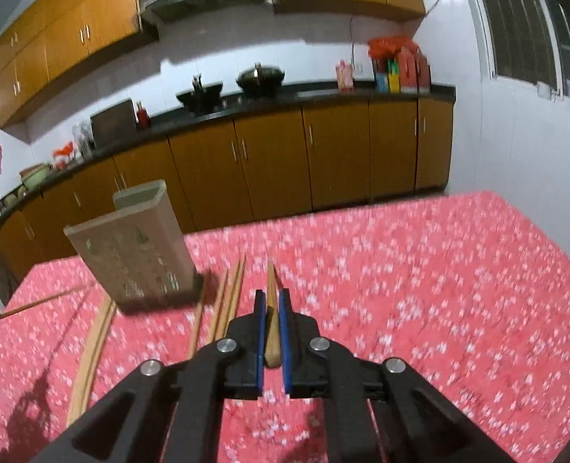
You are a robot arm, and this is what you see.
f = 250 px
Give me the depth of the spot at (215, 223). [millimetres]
Approximately 1501 millimetres
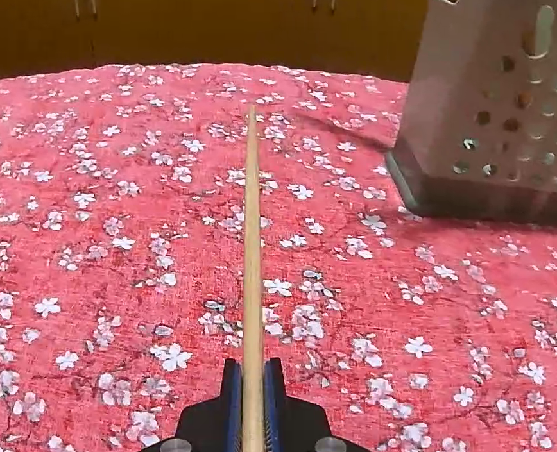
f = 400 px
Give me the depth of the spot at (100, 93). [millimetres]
Approximately 264 millimetres
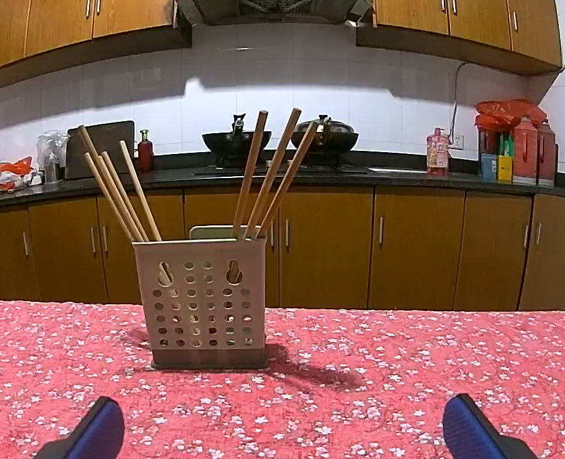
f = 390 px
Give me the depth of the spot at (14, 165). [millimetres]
Approximately 1881 millimetres
